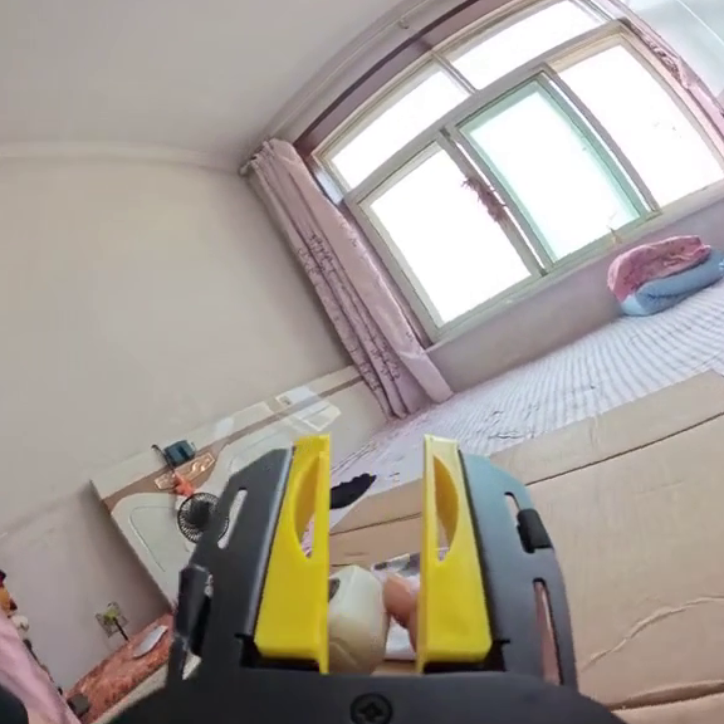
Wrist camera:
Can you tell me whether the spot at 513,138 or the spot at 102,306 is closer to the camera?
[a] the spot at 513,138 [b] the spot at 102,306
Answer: [b] the spot at 102,306
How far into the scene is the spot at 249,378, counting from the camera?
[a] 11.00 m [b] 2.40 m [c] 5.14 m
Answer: [b] 2.40 m
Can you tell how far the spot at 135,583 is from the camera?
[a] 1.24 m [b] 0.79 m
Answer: [a] 1.24 m
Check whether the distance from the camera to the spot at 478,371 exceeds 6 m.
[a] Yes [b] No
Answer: [b] No
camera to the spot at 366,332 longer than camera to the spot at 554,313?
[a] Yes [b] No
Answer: [a] Yes
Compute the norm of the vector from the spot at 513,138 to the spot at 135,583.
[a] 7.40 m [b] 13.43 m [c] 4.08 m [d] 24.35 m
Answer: [c] 4.08 m
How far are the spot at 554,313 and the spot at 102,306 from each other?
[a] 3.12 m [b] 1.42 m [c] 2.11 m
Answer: [a] 3.12 m
